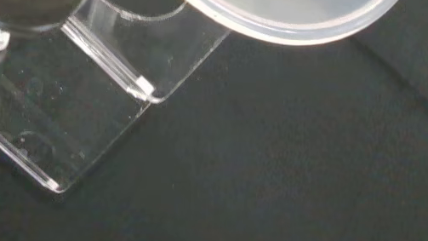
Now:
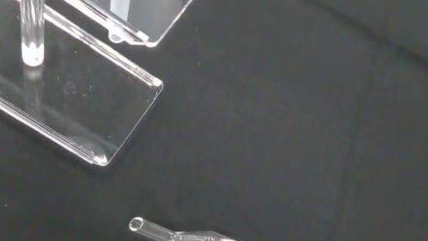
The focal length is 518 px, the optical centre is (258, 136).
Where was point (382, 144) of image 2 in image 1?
[382, 209]
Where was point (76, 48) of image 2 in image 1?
[53, 36]
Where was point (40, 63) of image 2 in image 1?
[3, 48]
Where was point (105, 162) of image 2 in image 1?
[61, 188]
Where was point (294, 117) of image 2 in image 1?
[294, 164]
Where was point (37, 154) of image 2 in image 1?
out of view
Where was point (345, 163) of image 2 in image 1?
[339, 225]
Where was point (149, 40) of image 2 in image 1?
[157, 96]
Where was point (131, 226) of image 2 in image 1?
out of view
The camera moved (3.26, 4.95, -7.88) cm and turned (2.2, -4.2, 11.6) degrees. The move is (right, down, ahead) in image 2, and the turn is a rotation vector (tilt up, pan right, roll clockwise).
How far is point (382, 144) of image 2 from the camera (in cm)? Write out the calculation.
Match in image 1: (382, 209)
Lens distortion: small
Corrected for the turn = (382, 209) rotated by (-2.2, 4.2, -11.6) degrees = (438, 200)
Disparity in x = 438 - 382 = 56 px
Pixels from centre = 438 - 258 = 180 px
Depth = (focal length × move right - pixels from centre × move ahead) / disparity = (518 × 3.26 - 180 × (-7.88)) / 56 = (1688.68 - (-1418.4)) / 56 = 3107.08 / 56 = 55.5 cm
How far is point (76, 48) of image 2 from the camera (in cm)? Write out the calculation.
Match in image 1: (53, 36)
Lens distortion: small
Corrected for the turn = (53, 36) rotated by (-2.2, 4.2, -11.6) degrees = (83, 97)
Disparity in y = 97 - 48 = 49 px
Pixels from centre = 97 - 136 = -39 px
Depth = (focal length × move down - pixels from centre × move ahead) / disparity = (518 × 4.95 - (-39) × (-7.88)) / 49 = (2564.1 - 307.32) / 49 = 2256.78 / 49 = 46.1 cm
